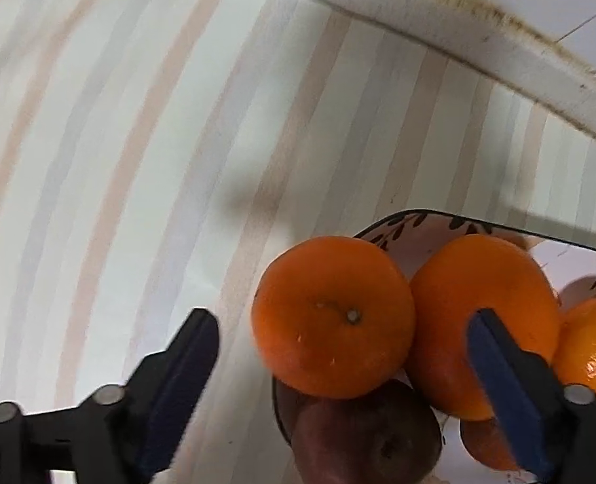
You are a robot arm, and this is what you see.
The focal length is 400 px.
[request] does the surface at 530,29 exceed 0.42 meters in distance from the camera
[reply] No.
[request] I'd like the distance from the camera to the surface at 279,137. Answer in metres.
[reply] 0.211 meters.
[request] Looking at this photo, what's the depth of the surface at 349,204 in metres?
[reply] 0.214 meters.
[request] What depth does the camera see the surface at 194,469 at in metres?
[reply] 0.203 meters.
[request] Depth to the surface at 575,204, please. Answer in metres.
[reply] 0.229 meters.
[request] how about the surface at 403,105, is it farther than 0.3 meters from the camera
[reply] No.
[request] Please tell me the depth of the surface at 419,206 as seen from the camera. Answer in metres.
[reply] 0.218 meters.
